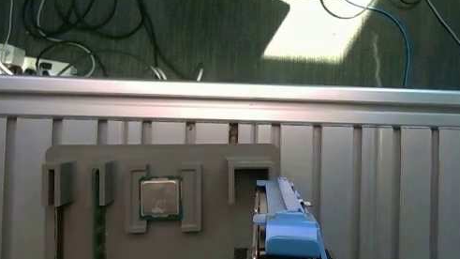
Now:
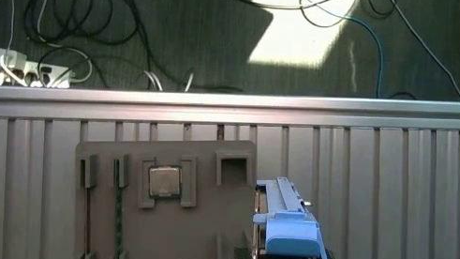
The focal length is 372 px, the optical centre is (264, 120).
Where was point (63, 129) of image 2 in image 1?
[30, 130]
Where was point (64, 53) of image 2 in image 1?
[65, 48]
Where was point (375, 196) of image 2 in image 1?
[433, 216]
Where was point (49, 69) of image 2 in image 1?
[48, 65]
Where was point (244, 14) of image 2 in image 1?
[259, 5]
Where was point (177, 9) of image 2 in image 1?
[186, 0]
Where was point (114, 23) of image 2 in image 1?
[119, 16]
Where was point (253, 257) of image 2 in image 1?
on the gripper
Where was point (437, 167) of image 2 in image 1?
out of view
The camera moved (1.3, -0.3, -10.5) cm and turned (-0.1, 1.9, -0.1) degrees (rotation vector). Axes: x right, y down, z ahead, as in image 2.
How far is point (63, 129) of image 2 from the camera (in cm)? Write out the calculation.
Same point in image 1: (30, 130)
Lens distortion: small
Corrected for the turn = (30, 130) rotated by (0.1, -1.9, 0.1) degrees = (12, 129)
Shift in x = 12 − 63 = -51 px
Pixels from centre = 12 − 264 = -252 px
Depth = (focal length × move right − pixels from centre × move ahead) / shift = (372 × 1.3 − (-252) × (-10.5)) / (-51) = (483.6 − 2646) / (-51) = -2162.4 / (-51) = 42.4 cm
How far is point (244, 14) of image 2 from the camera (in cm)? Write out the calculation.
Same point in image 1: (259, 5)
Lens distortion: small
Corrected for the turn = (259, 5) rotated by (0.1, -1.9, 0.1) degrees = (247, 4)
Shift in y = 4 − 14 = -10 px
Pixels from centre = 4 − 120 = -116 px
Depth = (focal length × move down − pixels from centre × move ahead) / shift = (372 × (-0.3) − (-116) × (-10.5)) / (-10) = (-111.6 − 1218) / (-10) = -1329.6 / (-10) = 133.0 cm
